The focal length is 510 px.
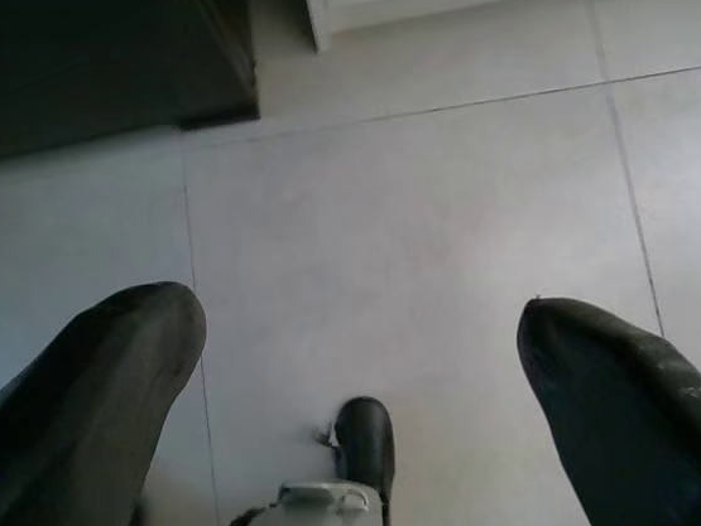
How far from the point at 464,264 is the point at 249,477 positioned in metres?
0.38

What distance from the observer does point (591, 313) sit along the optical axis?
0.282 feet

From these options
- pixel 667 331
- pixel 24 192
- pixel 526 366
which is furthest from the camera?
pixel 24 192

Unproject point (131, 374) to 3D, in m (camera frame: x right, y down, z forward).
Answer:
(-0.031, 0.016, 0.072)

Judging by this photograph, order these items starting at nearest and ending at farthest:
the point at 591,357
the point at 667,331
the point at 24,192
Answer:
the point at 591,357, the point at 667,331, the point at 24,192

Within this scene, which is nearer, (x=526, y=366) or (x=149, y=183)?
(x=526, y=366)

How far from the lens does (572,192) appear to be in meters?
0.65

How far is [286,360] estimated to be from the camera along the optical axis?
64.3 centimetres

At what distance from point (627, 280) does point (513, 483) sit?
0.918 feet

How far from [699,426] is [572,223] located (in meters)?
0.63

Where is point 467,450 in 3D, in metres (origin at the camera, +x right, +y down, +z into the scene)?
(0.139, 0.224, 0.615)

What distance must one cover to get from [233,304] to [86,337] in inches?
23.44

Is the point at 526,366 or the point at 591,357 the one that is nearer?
the point at 591,357

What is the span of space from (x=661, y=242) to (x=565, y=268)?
120 mm

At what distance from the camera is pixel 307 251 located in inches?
25.69

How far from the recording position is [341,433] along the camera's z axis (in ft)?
2.02

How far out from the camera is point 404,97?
0.66 metres

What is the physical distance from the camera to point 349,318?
0.64 meters

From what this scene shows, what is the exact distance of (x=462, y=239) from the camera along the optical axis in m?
0.65

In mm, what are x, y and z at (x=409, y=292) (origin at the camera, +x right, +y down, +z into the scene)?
(73, 36, 641)

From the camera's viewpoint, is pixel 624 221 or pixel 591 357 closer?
pixel 591 357

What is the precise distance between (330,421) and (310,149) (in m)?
0.35

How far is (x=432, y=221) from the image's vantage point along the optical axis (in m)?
0.65
